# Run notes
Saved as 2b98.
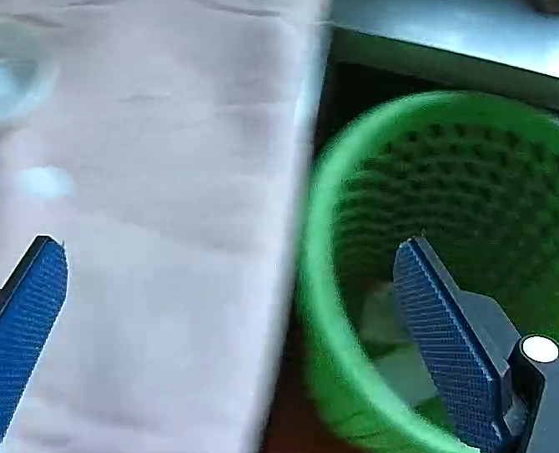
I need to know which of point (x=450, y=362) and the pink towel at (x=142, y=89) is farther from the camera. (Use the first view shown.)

pink towel at (x=142, y=89)

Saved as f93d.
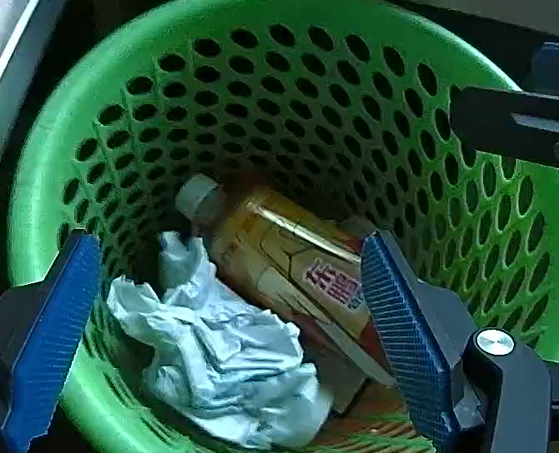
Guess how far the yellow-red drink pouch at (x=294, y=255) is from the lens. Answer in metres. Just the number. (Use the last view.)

0.300

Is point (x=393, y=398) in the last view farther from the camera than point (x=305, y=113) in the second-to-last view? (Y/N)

Y

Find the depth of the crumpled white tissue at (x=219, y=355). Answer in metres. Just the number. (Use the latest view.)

0.250

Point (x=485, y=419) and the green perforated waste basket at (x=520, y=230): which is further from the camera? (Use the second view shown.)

green perforated waste basket at (x=520, y=230)

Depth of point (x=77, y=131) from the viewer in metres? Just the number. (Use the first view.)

0.249

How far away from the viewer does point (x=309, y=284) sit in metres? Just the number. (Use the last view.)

0.295

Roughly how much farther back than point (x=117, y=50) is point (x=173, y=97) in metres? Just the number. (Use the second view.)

0.055

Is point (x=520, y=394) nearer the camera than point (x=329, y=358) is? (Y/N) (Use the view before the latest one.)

Y

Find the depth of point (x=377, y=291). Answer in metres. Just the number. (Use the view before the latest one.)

0.502

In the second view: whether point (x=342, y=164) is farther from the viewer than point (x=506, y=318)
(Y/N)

Y

